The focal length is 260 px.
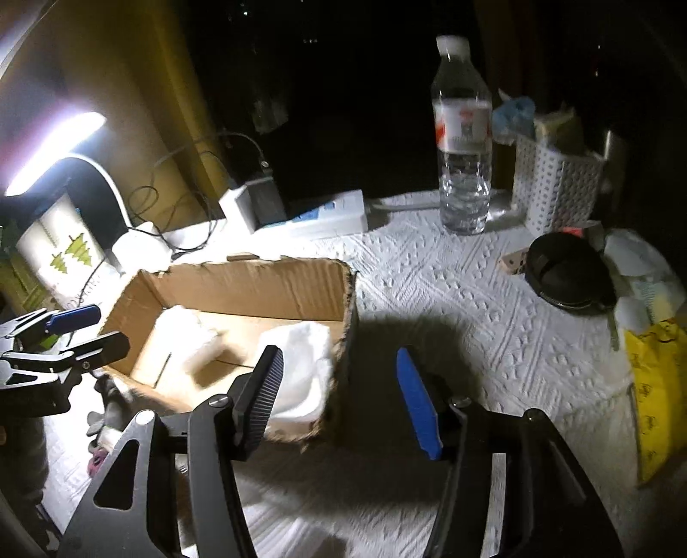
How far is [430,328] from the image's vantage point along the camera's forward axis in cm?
21.2

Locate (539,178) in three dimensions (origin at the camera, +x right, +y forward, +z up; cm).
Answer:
(22.7, 22.0, 11.5)

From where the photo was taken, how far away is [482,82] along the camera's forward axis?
172 millimetres

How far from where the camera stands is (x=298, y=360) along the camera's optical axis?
16.2cm

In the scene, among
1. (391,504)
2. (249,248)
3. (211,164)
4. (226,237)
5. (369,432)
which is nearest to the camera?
(391,504)

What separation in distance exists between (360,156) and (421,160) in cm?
10.6

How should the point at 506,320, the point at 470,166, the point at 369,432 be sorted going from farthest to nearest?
the point at 470,166 → the point at 506,320 → the point at 369,432

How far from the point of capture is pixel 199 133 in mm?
410

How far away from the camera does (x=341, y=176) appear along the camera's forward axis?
16.54 inches

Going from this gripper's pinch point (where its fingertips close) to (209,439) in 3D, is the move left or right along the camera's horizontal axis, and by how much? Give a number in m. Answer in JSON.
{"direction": "left", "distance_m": 0.036}

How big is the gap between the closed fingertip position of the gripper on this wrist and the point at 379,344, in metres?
0.091

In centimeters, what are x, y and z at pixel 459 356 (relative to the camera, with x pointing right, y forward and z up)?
(9.4, 18.8, -6.0)

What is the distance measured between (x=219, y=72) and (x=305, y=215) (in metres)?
0.340

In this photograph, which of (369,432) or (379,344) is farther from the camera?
(379,344)

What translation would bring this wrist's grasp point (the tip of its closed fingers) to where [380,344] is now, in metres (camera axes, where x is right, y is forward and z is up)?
(0.032, 0.083, -0.016)

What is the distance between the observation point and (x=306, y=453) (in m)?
0.157

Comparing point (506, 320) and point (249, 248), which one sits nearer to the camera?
point (506, 320)

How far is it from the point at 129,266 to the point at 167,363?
0.226 m

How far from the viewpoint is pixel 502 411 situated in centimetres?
14.7

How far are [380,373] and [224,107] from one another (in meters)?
0.496

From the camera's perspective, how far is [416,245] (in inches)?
11.44

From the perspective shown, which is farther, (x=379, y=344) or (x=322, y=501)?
(x=379, y=344)

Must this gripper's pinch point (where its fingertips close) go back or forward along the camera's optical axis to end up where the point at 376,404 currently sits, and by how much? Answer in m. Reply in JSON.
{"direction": "forward", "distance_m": 0.047}

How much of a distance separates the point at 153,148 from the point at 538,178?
64.3 cm

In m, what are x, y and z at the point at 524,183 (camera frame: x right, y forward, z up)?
(0.234, 0.258, 0.122)

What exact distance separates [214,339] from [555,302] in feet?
0.998

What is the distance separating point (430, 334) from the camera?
0.683 ft
